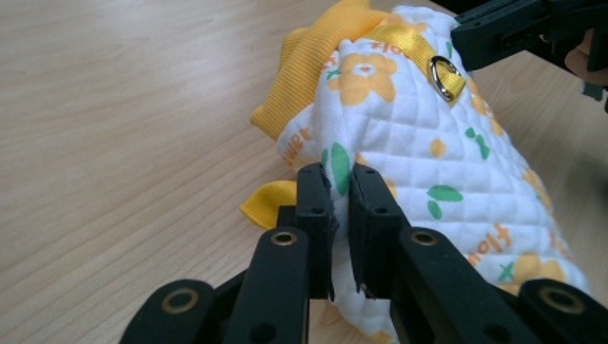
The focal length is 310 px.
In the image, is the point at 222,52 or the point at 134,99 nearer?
the point at 134,99

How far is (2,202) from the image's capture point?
6.90 inches

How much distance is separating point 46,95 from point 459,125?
0.276m

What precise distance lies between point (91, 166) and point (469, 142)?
0.214 m

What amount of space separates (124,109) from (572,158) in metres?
0.385

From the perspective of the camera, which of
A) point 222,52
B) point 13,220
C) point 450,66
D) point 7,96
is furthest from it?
point 222,52

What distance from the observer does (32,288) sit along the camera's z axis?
0.152 metres

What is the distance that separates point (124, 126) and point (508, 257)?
23.8 cm

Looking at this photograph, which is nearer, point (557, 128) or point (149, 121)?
point (149, 121)

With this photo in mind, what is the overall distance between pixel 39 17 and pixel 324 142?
334mm

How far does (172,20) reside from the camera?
0.314 metres

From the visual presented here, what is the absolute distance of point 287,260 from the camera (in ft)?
0.206

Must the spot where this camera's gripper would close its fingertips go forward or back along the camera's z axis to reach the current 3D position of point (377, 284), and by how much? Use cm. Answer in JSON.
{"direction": "back", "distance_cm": 3.7}

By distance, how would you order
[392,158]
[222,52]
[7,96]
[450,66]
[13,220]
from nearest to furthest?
[392,158], [450,66], [13,220], [7,96], [222,52]

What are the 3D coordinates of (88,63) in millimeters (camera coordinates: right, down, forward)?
(-179, -90, 256)

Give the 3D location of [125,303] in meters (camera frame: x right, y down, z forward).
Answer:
(-0.090, 0.066, 0.155)

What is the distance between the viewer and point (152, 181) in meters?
0.199

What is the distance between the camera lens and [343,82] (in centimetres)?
10.5

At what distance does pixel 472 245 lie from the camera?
0.340 feet

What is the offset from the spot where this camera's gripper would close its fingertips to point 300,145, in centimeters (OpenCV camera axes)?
(-1.1, -1.8, 1.5)

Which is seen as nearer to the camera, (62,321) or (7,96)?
(62,321)

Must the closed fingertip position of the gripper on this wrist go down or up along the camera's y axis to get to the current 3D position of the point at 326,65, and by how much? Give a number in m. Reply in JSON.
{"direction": "up", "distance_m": 0.049}

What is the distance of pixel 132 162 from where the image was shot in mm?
205

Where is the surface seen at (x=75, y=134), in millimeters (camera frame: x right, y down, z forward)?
(-157, -26, 212)

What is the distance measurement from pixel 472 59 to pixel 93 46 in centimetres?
29.7

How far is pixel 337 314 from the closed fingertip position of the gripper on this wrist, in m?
0.090

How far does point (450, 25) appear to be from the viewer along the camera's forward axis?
156mm
